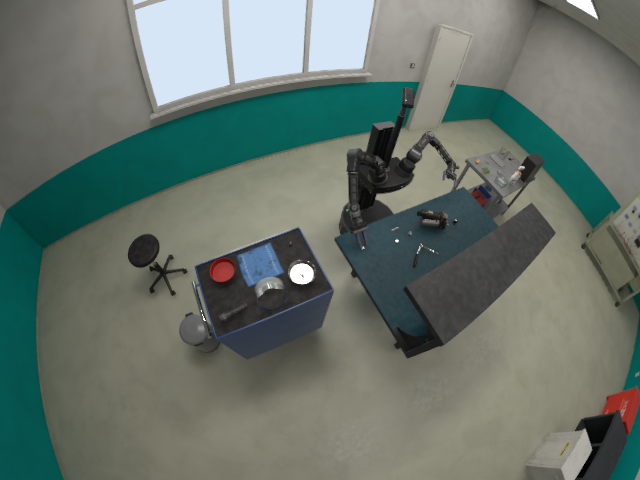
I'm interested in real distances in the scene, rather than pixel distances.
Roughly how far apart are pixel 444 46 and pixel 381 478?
530.8cm

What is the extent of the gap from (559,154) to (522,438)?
18.433ft

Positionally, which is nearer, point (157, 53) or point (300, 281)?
point (300, 281)

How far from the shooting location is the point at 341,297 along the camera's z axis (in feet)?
7.745

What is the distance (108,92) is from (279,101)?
6.518ft

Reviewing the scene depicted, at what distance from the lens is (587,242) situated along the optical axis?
2.892 metres

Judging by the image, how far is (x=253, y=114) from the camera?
2759 mm

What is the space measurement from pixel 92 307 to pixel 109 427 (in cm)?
131.1

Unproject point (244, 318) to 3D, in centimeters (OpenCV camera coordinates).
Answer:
(-39.0, 40.5, 124.2)

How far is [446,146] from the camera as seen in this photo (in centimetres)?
401.7

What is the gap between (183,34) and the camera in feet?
5.263

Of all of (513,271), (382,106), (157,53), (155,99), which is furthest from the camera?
(382,106)

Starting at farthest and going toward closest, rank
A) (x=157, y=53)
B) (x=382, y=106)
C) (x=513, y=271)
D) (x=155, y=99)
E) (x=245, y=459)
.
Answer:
(x=382, y=106), (x=155, y=99), (x=157, y=53), (x=245, y=459), (x=513, y=271)

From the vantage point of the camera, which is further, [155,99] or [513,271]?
[155,99]

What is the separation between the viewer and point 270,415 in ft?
5.642

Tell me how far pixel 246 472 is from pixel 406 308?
1.846 meters

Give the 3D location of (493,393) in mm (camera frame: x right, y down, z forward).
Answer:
(1749, 1548, 1837)

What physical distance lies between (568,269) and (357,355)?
3817 mm

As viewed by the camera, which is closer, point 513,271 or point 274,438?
point 513,271

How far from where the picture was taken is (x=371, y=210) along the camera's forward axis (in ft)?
8.702

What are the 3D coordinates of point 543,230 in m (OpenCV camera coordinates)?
(1.695, -0.072, 1.421)

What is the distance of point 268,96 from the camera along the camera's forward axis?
2652 millimetres

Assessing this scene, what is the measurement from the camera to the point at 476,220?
1.978 m
